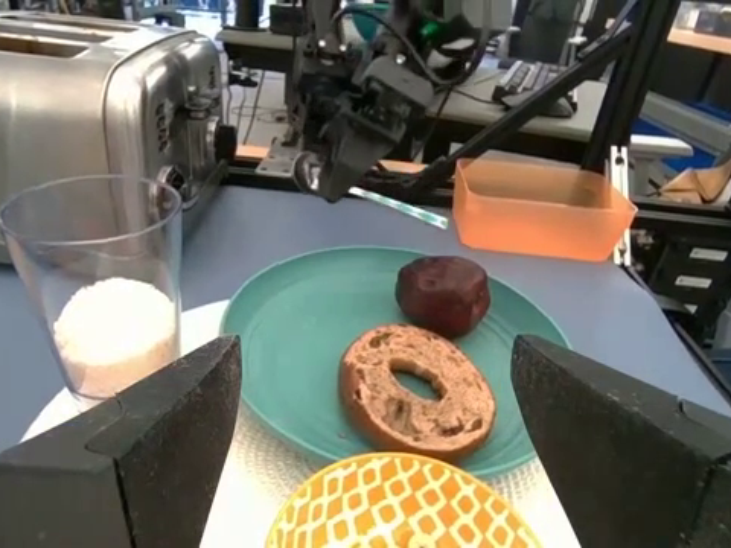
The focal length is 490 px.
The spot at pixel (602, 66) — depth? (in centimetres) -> ~61.0 cm.
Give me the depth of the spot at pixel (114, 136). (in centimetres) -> ~37.0 cm.
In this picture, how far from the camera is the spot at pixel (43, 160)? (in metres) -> ~0.377 m.
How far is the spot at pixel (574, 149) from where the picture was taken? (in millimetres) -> ~851 mm.
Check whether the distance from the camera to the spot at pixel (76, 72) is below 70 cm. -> Yes.
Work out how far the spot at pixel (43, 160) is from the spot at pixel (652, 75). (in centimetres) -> ~66.0 cm.
